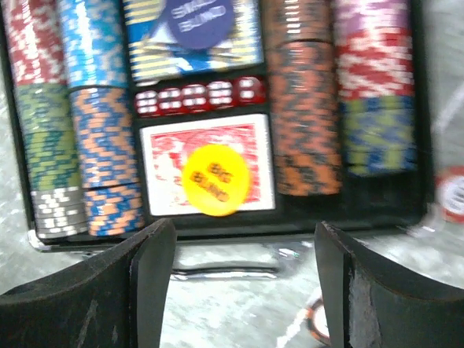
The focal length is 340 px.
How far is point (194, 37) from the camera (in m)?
0.219
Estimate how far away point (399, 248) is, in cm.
24.7
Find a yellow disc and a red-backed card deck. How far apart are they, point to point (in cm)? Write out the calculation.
Yellow disc: pixel (215, 172), depth ≈ 23.0 cm
Red-backed card deck: pixel (171, 141), depth ≈ 24.3 cm
Gap across the image ≈ 4.0 cm
Depth gap = 24.3 − 23.0 = 1.3 cm
Distance = √(gap across the image² + depth gap²) = √(4.0² + 1.3²) = 4.2 cm
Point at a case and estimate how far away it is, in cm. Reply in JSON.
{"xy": [382, 204], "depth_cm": 22.5}
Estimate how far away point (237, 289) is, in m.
0.273
